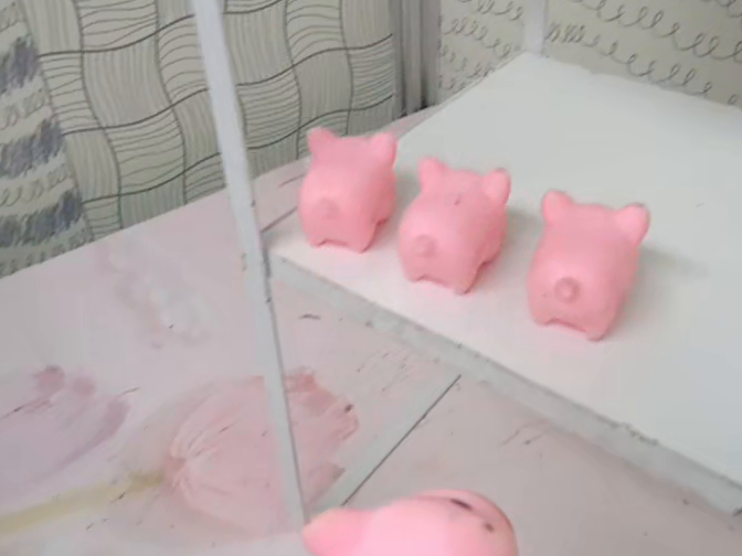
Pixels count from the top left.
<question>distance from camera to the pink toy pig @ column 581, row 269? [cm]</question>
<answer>Roughly 20.9 centimeters from the viewpoint.</answer>
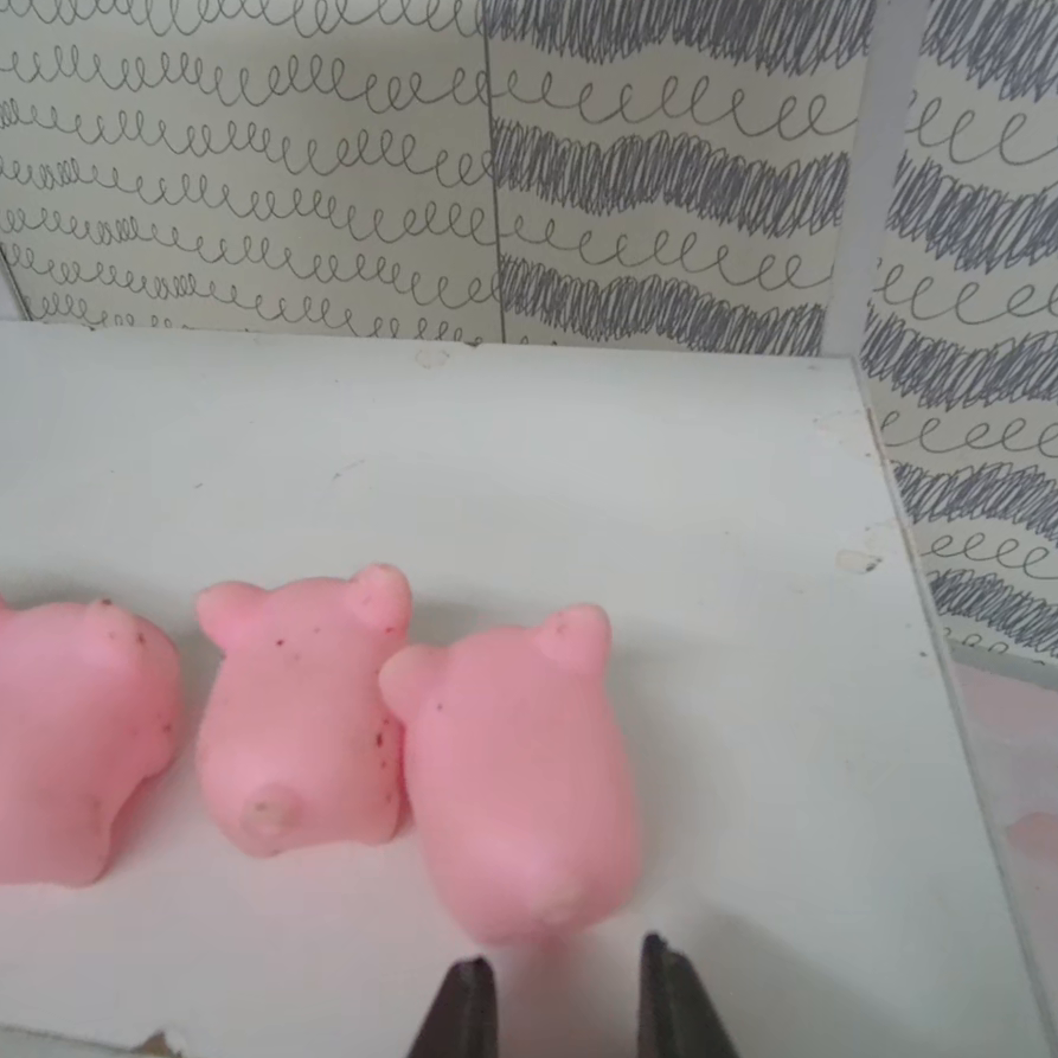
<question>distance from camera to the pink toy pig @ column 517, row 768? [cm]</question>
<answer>Roughly 10.1 centimeters from the viewpoint.</answer>
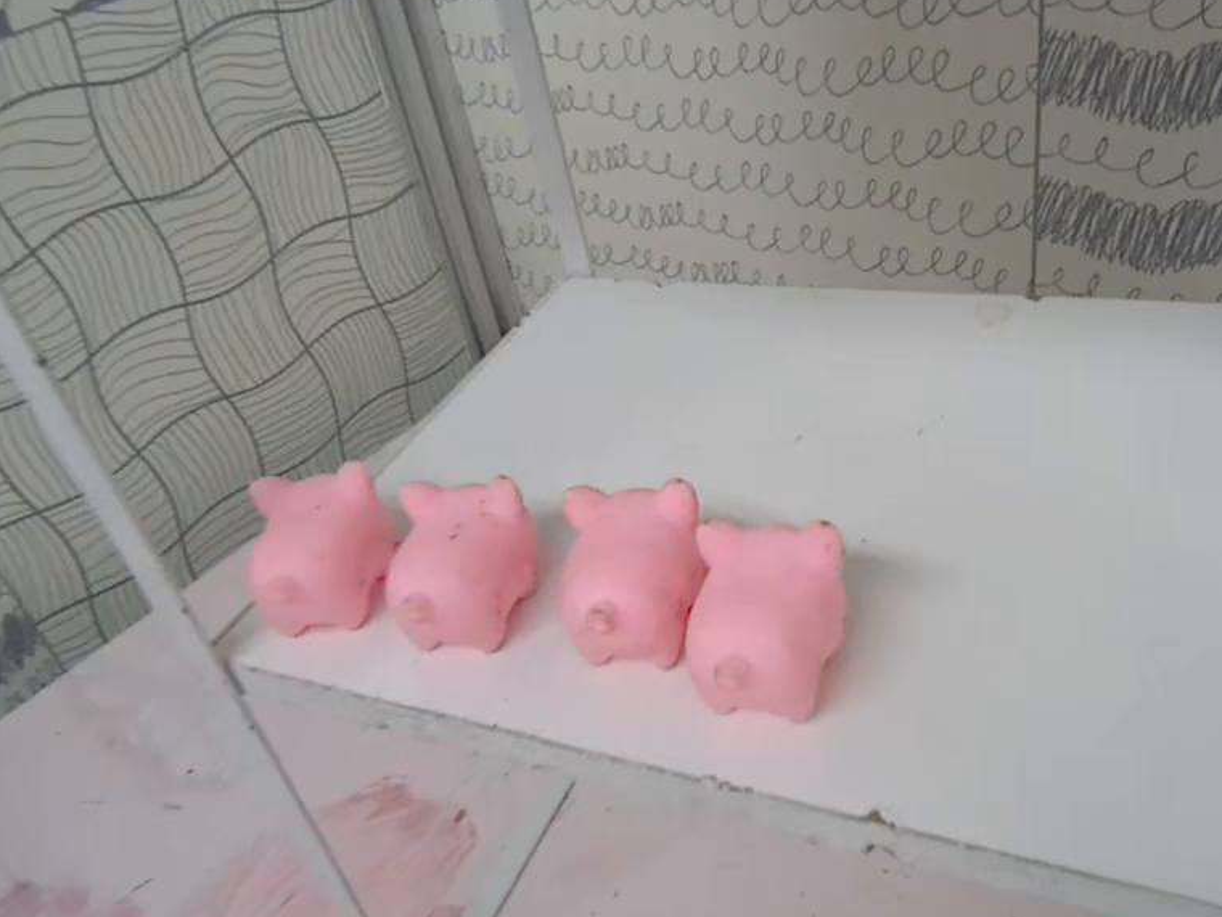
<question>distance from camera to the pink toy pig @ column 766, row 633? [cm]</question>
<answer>Roughly 21.3 centimeters from the viewpoint.</answer>
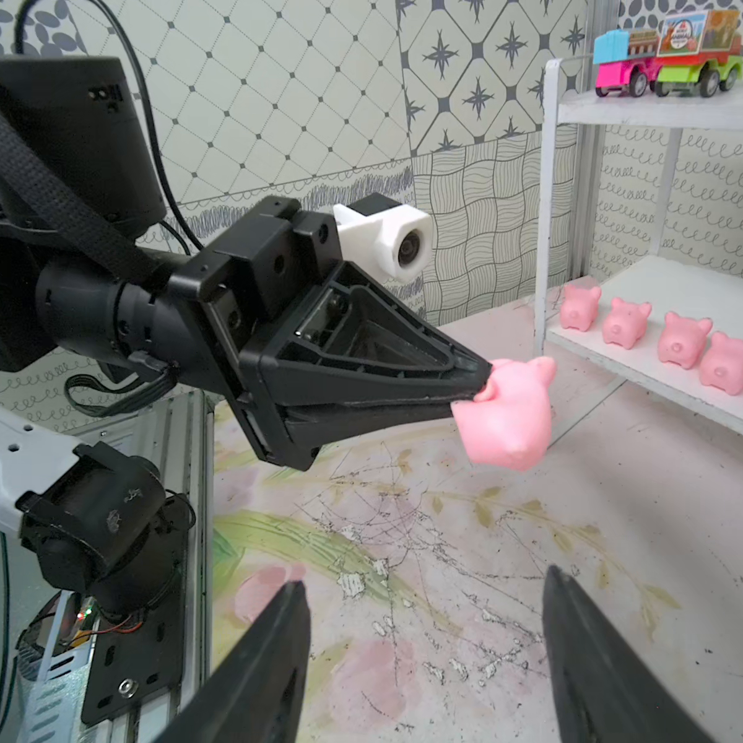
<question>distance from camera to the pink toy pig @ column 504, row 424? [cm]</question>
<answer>Roughly 14.1 centimeters from the viewpoint.</answer>
